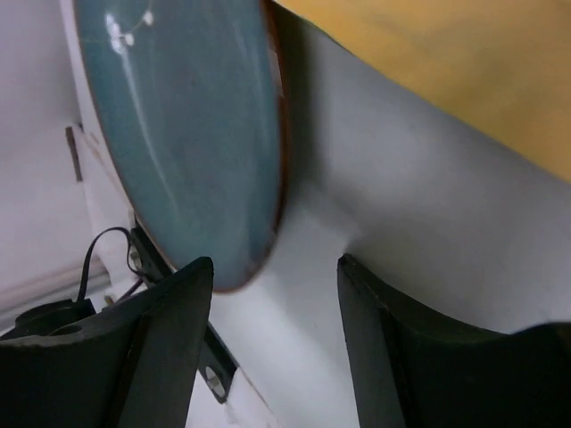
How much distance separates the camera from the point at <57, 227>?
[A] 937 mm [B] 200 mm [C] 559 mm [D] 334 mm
C
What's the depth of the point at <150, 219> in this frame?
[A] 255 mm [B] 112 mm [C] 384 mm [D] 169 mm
A
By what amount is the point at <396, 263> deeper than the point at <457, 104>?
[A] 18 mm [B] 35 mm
B
